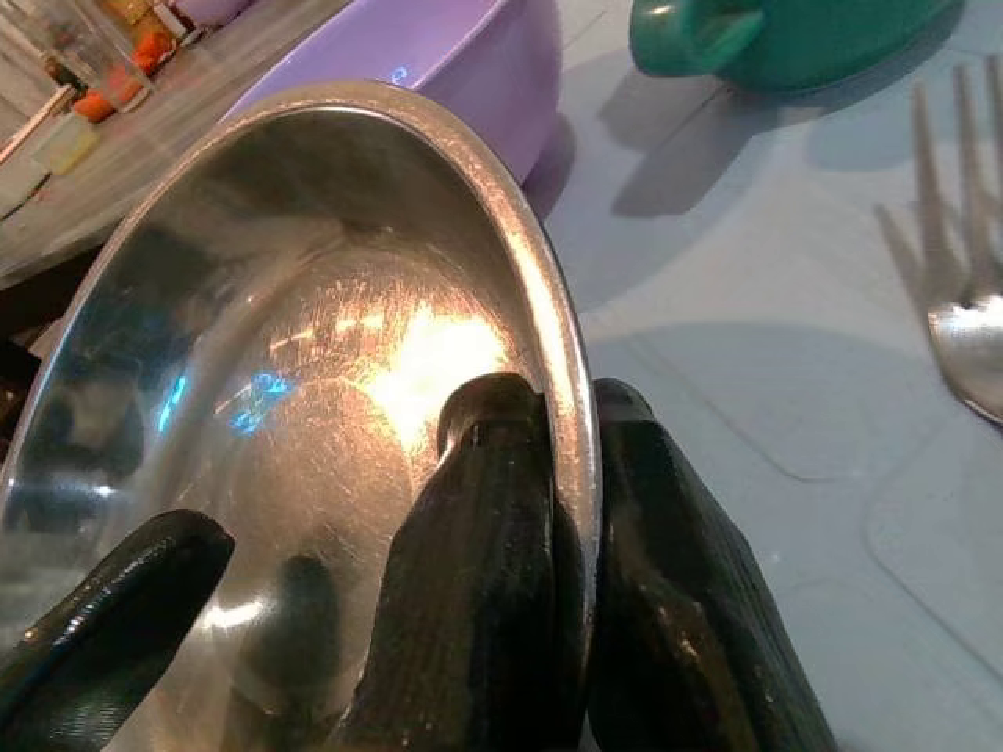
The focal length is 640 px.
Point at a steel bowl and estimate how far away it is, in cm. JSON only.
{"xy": [339, 259], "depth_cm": 15.2}
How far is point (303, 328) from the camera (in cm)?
15.6
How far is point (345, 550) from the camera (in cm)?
12.8
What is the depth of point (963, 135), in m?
0.134
